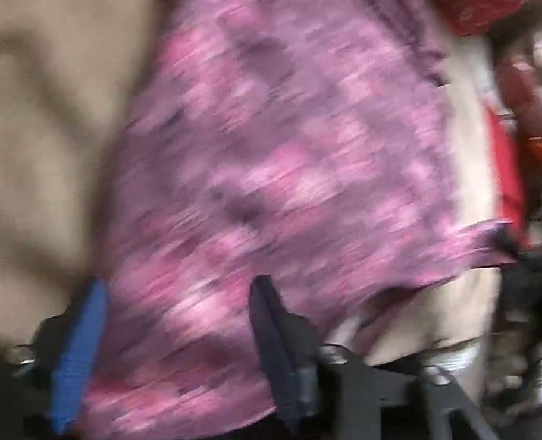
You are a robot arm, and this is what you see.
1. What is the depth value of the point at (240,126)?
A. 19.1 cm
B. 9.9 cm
A
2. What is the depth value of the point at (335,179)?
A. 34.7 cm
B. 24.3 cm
B
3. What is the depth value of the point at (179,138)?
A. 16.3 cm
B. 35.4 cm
A
